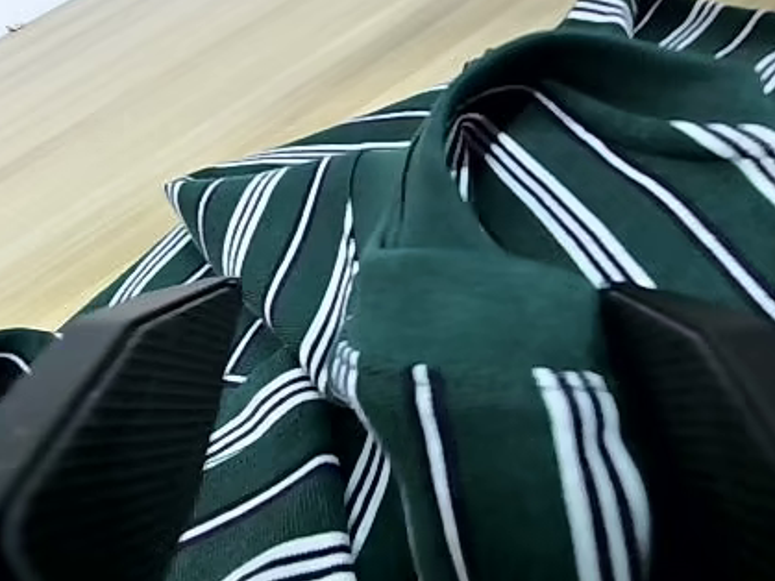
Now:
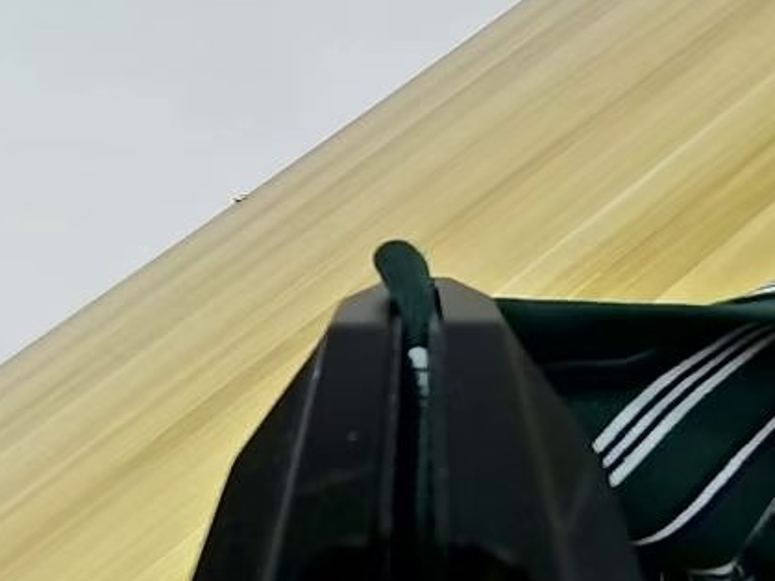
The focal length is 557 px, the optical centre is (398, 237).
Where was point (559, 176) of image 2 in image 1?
[321, 18]
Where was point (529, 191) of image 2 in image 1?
[291, 32]
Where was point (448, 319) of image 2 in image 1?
on the gripper
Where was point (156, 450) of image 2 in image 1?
out of view
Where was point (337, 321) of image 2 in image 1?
on the gripper
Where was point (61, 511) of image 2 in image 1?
out of view
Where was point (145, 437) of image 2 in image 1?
out of view
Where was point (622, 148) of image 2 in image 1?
out of view
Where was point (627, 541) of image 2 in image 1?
on the gripper
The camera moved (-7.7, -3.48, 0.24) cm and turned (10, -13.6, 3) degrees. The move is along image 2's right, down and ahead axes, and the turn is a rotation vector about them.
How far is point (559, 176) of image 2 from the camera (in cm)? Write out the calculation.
Match in image 1: (321, 18)
Lens distortion: small
With the camera's turn undone = (321, 18) rotated by (-10, 13.6, -3) degrees = (446, 126)
Disparity in x = 446 - 559 = -113 px
Pixels from centre = 446 - 398 = 48 px
Depth = (focal length * move right - pixels from centre * move ahead) / disparity = (557 * (-7.7) - 48 * 0.24) / (-113) = (-4288.9 - 11.52) / (-113) = -4300.42 / (-113) = 38.1 cm
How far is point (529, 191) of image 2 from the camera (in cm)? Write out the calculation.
Match in image 1: (291, 32)
Lens distortion: small
With the camera's turn undone = (291, 32) rotated by (-10, 13.6, -3) degrees = (419, 142)
Disparity in x = 419 - 529 = -110 px
Pixels from centre = 419 - 398 = 21 px
Depth = (focal length * move right - pixels from centre * move ahead) / disparity = (557 * (-7.7) - 21 * 0.24) / (-110) = (-4288.9 - 5.04) / (-110) = -4293.94 / (-110) = 39.0 cm
